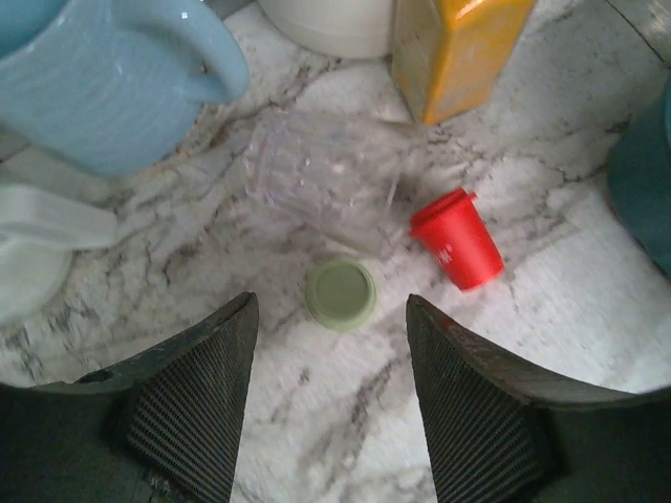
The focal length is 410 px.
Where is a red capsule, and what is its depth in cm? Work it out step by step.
Location: (456, 239)
Edge pixels: (435, 200), (481, 285)
Size in pixels = sqrt((481 - 435)^2 + (285 - 200)^2) = 97 px
True size ≈ 4.4 cm
Depth = focal length * true size / size in pixels = 410 * 4.4 / 97 = 18.6 cm
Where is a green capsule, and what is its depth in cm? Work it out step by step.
Location: (340, 294)
Edge pixels: (321, 264), (361, 324)
Size in pixels = sqrt((361 - 321)^2 + (324 - 264)^2) = 72 px
True size ≈ 3.2 cm
Depth = focal length * true size / size in pixels = 410 * 3.2 / 72 = 18.2 cm
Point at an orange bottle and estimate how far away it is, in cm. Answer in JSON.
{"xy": [461, 47], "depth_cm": 16.1}
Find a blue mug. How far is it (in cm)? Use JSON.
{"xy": [105, 73], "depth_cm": 16.9}
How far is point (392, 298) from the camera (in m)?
0.210
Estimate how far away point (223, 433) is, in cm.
10.5
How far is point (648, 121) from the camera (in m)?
0.170
